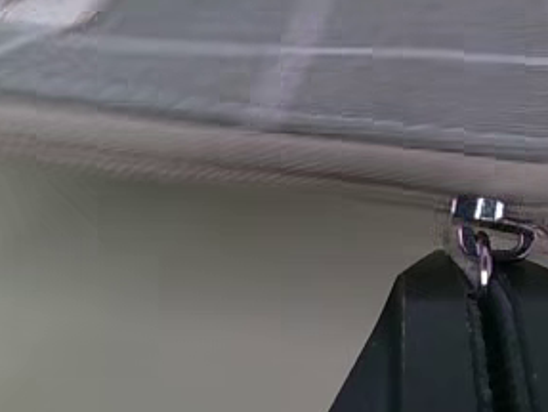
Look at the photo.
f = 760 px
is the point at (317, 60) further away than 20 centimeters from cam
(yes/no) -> no
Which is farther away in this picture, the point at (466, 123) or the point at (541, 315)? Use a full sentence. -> When the point at (466, 123) and the point at (541, 315) are compared by camera distance, the farther is the point at (466, 123).
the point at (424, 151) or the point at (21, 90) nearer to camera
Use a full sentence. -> Of the point at (424, 151) and the point at (21, 90), nearest the camera position is the point at (424, 151).
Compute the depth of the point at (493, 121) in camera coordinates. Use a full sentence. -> The range from the camera to the point at (493, 121) is 9.9 centimeters.
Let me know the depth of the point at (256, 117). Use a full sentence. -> In camera coordinates, the point at (256, 117) has a depth of 10.5 centimeters.
